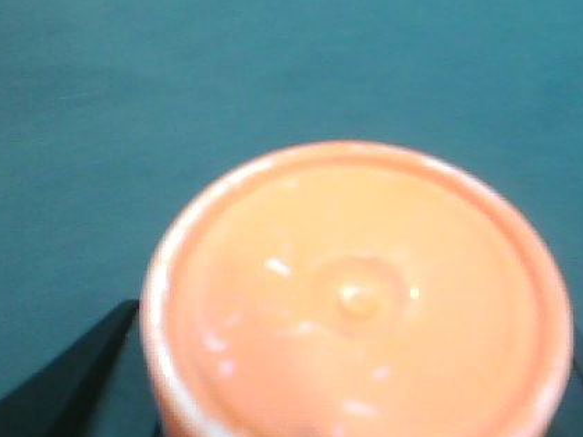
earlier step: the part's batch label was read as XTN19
> Please compute the straight-line distance between the spot at pixel [63, 93] and the orange round-topped cylinder at [355, 309]. Answer in a sentence.
It's about 525 mm.
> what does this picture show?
it's a blurry close-up of a glossy orange object with a rimmed face against a teal background.
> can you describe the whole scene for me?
a shiny orange object with a round face and a raised rim fills much of the lower part of the view, with a small bump in the middle of its face. behind it is a plain, blurry teal surface. something dark pokes in at the lower left, next to the object.
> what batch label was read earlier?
the batch label was XTN19.
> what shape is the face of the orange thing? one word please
round
